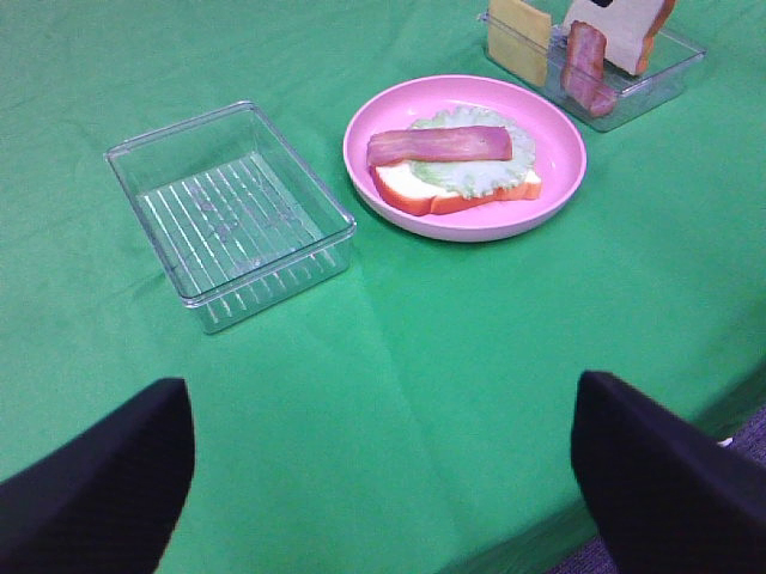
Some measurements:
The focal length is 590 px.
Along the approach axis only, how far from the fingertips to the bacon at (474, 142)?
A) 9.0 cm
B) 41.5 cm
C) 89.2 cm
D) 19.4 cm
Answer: B)
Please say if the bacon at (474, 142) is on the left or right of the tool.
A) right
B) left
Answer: A)
